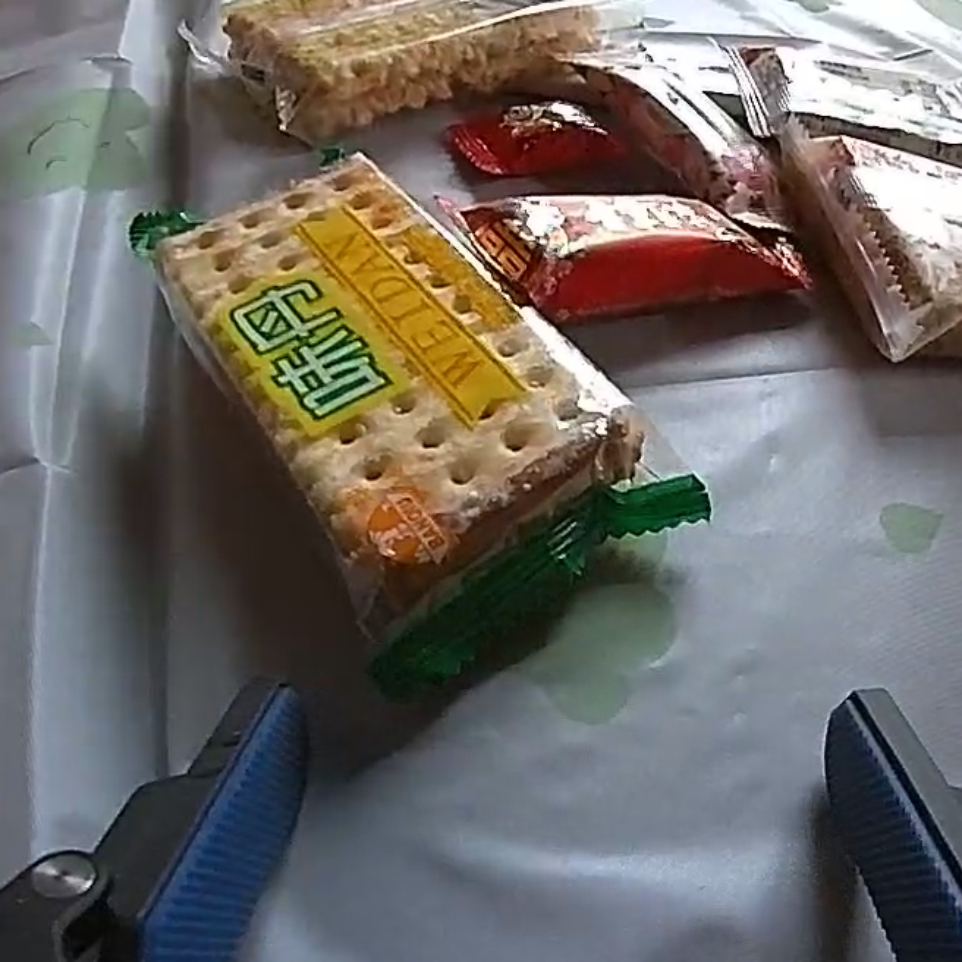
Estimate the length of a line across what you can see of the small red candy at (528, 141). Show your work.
True span ≈ 4.2 cm
Edge pixels: (445, 141), (621, 141)
Span in the image = 621 - 445 = 176 px
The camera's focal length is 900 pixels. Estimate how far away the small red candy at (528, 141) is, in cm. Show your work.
Distance from the camera = focal length · true span / span in the image = 900 · 4.2 / 176 = 21.5 cm
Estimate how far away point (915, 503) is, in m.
0.154
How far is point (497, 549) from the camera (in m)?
0.122
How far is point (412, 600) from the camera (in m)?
0.116
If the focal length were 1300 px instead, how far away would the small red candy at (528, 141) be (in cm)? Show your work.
Distance from the camera = focal length · true span / span in the image = 1300 · 4.2 / 176 = 31.0 cm
